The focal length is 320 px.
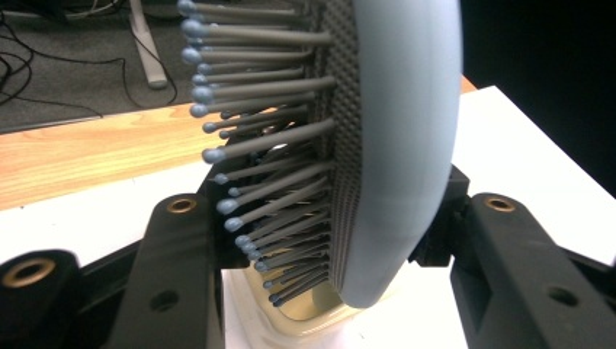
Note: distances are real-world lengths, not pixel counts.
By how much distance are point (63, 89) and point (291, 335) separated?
142.3 cm

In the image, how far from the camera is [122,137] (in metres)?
0.32

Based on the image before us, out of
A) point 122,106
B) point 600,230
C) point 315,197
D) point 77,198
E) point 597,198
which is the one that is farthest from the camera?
point 122,106

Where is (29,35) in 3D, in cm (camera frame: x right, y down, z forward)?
(-113.7, -56.8, 128.0)

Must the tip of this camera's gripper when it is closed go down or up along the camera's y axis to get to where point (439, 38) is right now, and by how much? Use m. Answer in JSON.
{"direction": "up", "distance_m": 0.016}

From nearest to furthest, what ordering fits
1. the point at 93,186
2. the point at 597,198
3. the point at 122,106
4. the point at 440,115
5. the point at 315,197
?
the point at 440,115, the point at 315,197, the point at 93,186, the point at 597,198, the point at 122,106

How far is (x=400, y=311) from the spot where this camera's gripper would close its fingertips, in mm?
208

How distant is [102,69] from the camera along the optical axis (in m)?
1.26

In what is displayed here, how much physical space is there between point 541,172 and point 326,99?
1.475ft

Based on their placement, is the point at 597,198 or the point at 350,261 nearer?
the point at 350,261

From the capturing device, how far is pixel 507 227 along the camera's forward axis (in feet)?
0.24

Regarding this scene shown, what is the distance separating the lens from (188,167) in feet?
0.98

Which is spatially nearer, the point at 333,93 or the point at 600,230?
the point at 333,93

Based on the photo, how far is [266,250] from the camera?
0.09m

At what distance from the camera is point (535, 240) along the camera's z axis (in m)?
0.07

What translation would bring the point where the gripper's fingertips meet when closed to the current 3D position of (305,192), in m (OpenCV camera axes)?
(-0.005, 0.009, -0.030)

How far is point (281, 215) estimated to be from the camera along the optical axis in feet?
0.27

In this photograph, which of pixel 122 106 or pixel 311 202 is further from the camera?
pixel 122 106

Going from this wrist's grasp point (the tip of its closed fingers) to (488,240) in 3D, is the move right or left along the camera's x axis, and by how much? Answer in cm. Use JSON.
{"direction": "right", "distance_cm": 3.5}

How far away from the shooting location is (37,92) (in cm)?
113.5

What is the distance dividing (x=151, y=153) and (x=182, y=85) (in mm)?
1115

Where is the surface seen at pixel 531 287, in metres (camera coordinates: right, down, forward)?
(0.040, 0.020, 0.056)

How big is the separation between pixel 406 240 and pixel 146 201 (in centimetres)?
25.8

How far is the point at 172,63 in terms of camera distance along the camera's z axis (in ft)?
4.50

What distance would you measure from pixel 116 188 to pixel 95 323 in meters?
0.24

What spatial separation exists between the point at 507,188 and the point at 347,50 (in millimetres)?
396

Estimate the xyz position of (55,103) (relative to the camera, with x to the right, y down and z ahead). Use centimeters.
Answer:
(-90.8, -25.5, 112.4)
